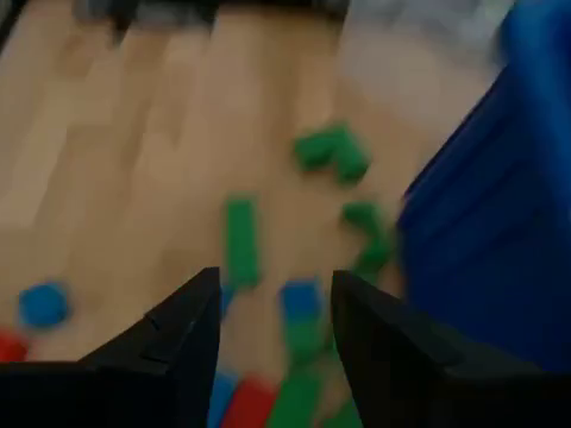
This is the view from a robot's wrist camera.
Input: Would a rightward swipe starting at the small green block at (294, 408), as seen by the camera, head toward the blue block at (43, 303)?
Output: No.
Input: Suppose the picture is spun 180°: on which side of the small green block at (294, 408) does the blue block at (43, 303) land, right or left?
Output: Right.
